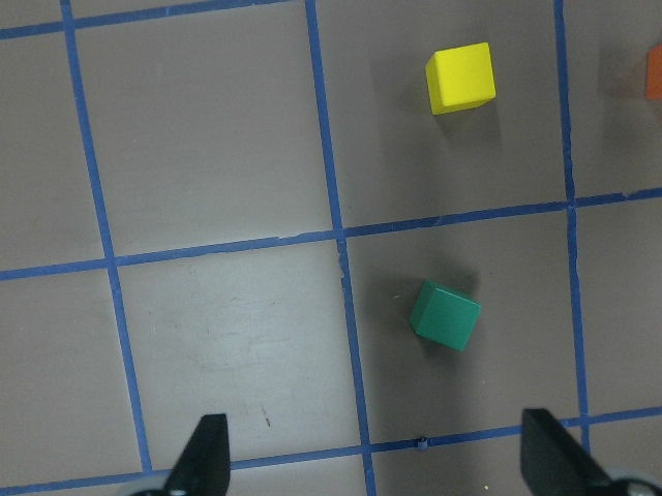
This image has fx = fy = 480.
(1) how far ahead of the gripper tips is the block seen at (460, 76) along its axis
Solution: 294 mm
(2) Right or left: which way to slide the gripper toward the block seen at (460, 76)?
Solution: right
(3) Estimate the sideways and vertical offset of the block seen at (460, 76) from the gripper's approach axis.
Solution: right 99 mm, up 181 mm
